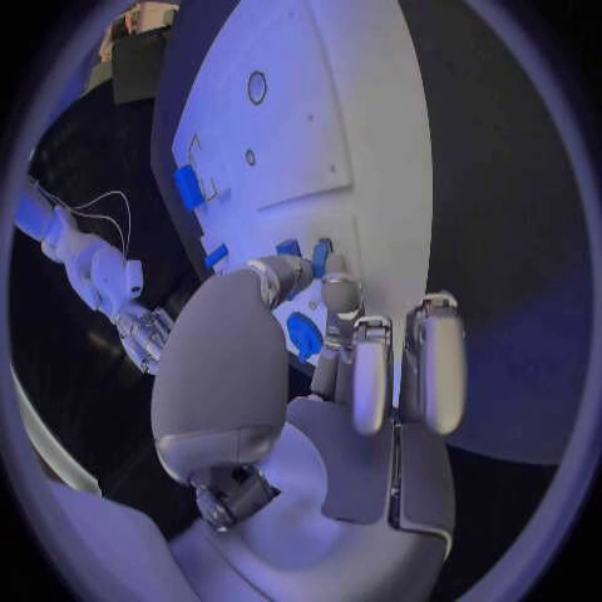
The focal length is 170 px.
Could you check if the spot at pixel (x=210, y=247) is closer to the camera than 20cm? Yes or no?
No
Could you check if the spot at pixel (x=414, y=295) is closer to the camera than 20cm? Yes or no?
Yes
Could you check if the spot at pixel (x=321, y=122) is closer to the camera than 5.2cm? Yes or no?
No
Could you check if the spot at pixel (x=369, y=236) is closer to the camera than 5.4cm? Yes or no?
No
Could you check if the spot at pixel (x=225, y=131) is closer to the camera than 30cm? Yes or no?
Yes
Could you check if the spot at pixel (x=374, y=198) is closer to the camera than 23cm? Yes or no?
Yes
